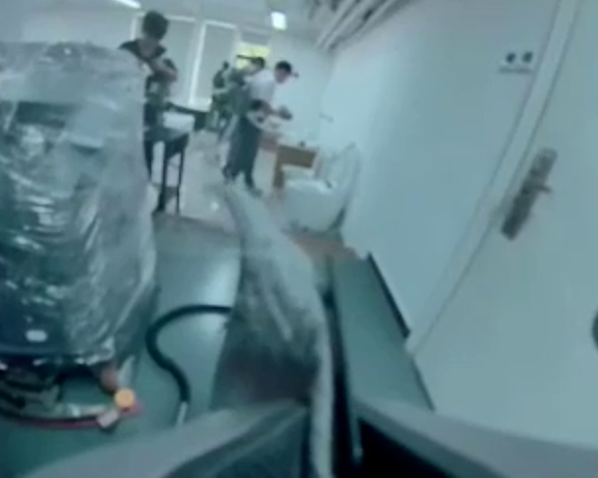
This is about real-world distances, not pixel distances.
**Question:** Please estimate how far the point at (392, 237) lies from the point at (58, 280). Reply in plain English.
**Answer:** Between the point at (392, 237) and the point at (58, 280), the distance is 1.79 meters.

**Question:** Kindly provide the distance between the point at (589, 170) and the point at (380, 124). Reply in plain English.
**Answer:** The distance from the point at (589, 170) to the point at (380, 124) is 2.10 meters.

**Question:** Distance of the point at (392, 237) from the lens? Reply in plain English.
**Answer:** The point at (392, 237) sits 1.92 meters from the camera.

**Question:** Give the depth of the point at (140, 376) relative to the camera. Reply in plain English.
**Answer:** Measured from the camera, the point at (140, 376) is 0.98 meters away.

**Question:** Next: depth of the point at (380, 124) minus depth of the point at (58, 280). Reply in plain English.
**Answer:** Subtracting the depth of the point at (58, 280) from that of the point at (380, 124) gives 1.98 meters.

